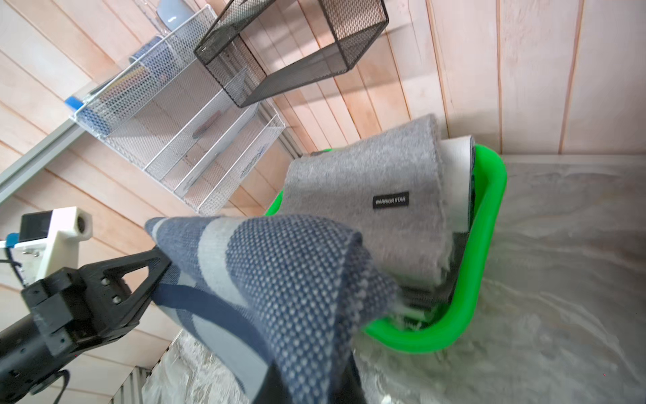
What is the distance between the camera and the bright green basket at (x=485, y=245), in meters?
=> 0.230
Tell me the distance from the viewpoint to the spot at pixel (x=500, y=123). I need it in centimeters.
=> 38.1
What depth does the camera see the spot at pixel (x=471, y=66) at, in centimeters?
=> 34.9
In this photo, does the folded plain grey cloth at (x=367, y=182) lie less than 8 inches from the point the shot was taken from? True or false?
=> false
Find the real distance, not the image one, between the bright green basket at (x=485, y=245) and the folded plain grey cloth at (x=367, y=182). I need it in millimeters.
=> 158
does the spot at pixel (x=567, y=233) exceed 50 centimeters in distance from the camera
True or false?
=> false
